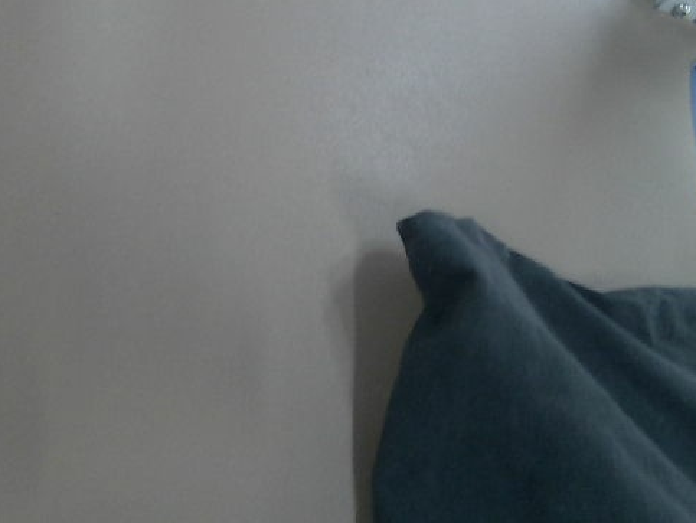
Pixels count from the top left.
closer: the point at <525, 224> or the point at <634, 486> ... point at <634, 486>
